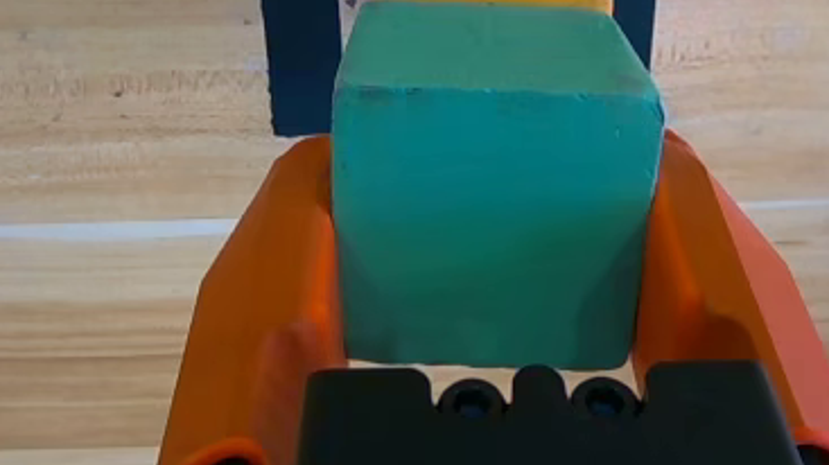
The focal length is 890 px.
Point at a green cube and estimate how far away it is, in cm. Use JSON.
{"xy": [489, 208], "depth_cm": 11.3}
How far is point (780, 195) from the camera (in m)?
0.26
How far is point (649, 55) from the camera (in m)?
0.23
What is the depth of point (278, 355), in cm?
9.3
